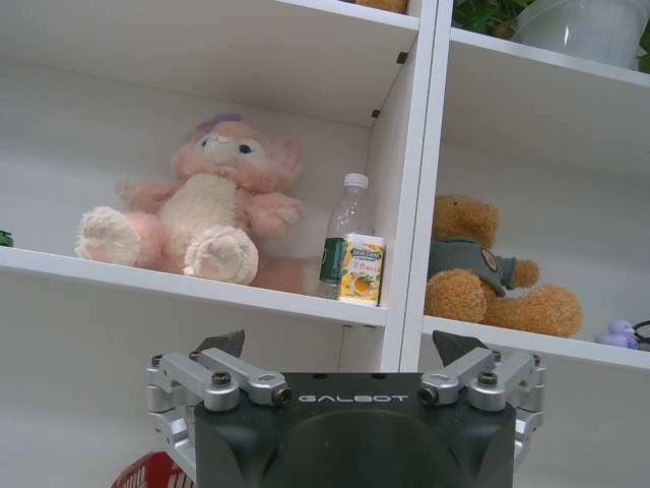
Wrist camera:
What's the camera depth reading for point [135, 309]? 587 mm
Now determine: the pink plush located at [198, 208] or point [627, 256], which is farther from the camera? Point [627, 256]
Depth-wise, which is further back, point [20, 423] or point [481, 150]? Point [481, 150]
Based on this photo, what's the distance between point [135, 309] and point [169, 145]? 263 mm
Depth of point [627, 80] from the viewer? 485 mm
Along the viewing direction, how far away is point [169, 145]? 637 mm
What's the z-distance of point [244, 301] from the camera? 379 mm
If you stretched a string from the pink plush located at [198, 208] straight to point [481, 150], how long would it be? 500 mm
